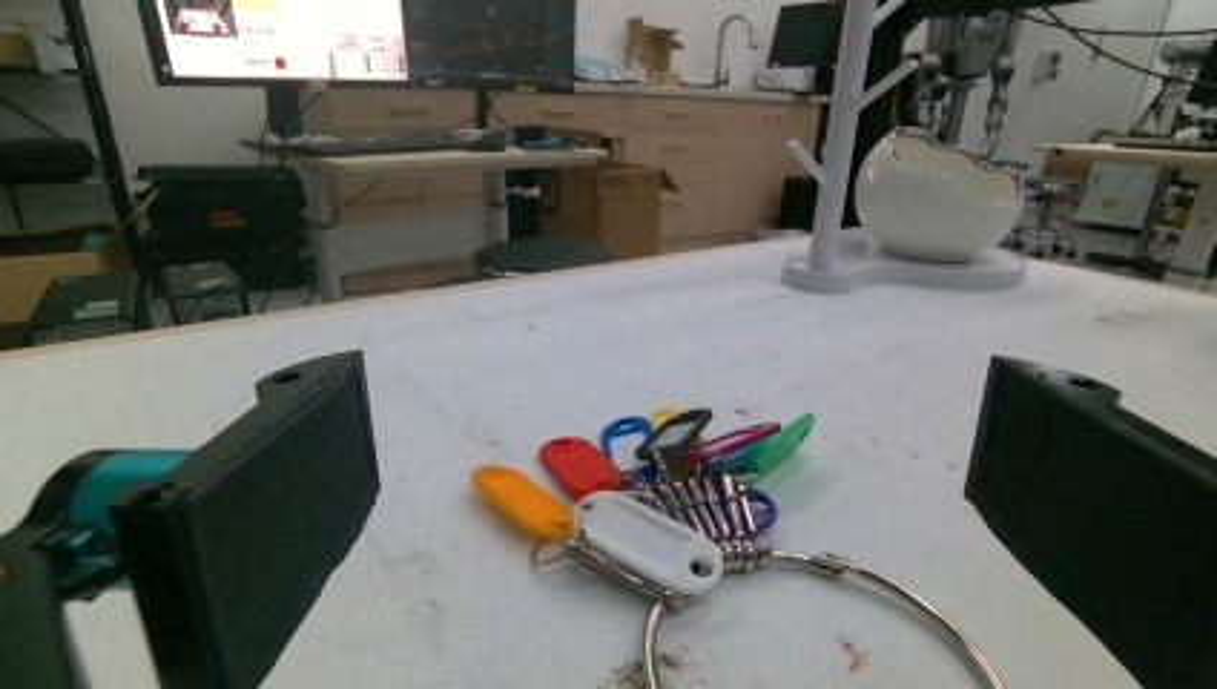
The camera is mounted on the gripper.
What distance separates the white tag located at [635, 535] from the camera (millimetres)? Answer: Depth: 189 mm.
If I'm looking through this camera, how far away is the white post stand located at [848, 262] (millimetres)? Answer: Roughly 533 mm.
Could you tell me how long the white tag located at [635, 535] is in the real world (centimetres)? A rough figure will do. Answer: My estimate is 5 cm.
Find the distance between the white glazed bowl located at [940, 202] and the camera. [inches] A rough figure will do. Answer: Somewhere near 20 in.
